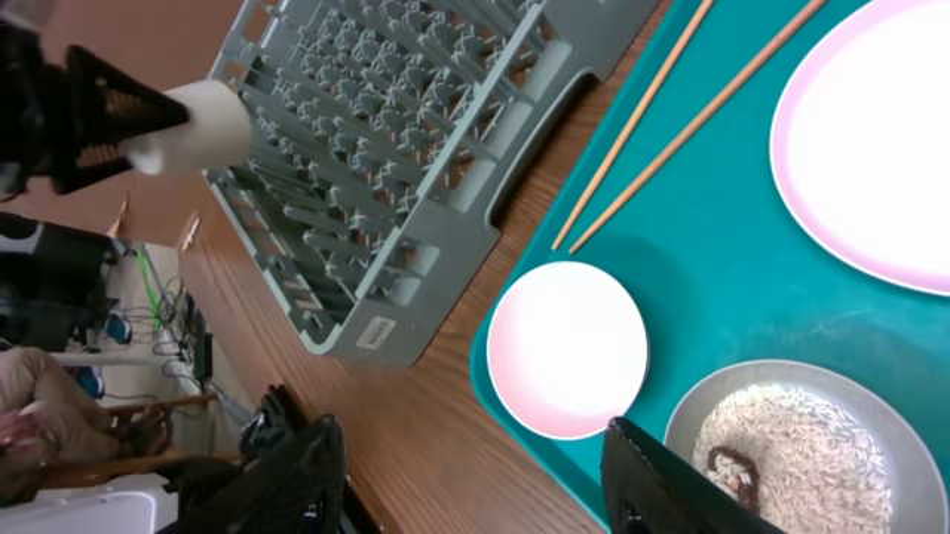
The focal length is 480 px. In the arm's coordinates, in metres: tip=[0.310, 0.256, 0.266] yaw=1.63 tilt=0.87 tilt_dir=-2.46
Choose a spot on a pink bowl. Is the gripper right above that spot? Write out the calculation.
Pink bowl: pixel (567, 349)
Going straight down, the gripper lands at: (700, 405)
Gap right in the picture ≈ -0.096 m
Gap up in the picture ≈ 0.038 m
Picture right, in the arm's axes = (cos(yaw), sin(yaw)) = (cos(1.63), sin(1.63)) = (-0.059, 0.998)
Picture up, in the arm's axes = (-sin(yaw), cos(yaw)) = (-0.998, -0.059)
Move = gap right × picture right + gap up × picture up = -0.096 × (-0.059, 0.998) + 0.038 × (-0.998, -0.059) = (-0.032, -0.098) m
Goal = tip + move = (0.310, 0.256) + (-0.032, -0.098) = (0.278, 0.158) m
Length of the move = √((-0.032)² + (-0.098)²) = 0.103 m
Lined up (within 0.02 m)? 0.103 ≥ 0.02, so no
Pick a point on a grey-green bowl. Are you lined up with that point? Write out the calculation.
Grey-green bowl: pixel (809, 445)
Going straight down, the gripper lands at: (700, 405)
Gap right in the picture ≈ 0.052 m
Gap up in the picture ≈ -0.022 m
Picture right, in the arm's axes = (cos(yaw), sin(yaw)) = (cos(1.63), sin(1.63)) = (-0.059, 0.998)
Picture up, in the arm's axes = (-sin(yaw), cos(yaw)) = (-0.998, -0.059)
Move = gap right × picture right + gap up × picture up = 0.052 × (-0.059, 0.998) + (-0.022) × (-0.998, -0.059) = (0.019, 0.053) m
Goal = tip + move = (0.310, 0.256) + (0.019, 0.053) = (0.329, 0.309) m
Length of the move = √(0.019² + 0.053²) = 0.056 m
Lined up (within 0.02 m)? 0.056 ≥ 0.02, so no
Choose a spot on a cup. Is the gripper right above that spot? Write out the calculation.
Cup: pixel (193, 126)
Going straight down, the gripper lands at: (700, 405)
Gap right in the picture ≈ -0.330 m
Gap up in the picture ≈ 0.212 m
Picture right, in the arm's axes = (cos(yaw), sin(yaw)) = (cos(1.63), sin(1.63)) = (-0.059, 0.998)
Picture up, in the arm's axes = (-sin(yaw), cos(yaw)) = (-0.998, -0.059)
Move = gap right × picture right + gap up × picture up = -0.330 × (-0.059, 0.998) + 0.212 × (-0.998, -0.059) = (-0.192, -0.342) m
Goal = tip + move = (0.310, 0.256) + (-0.192, -0.342) = (0.118, -0.086) m
Length of the move = √((-0.192)² + (-0.342)²) = 0.392 m
Lined up (within 0.02 m)? 0.392 ≥ 0.02, so no
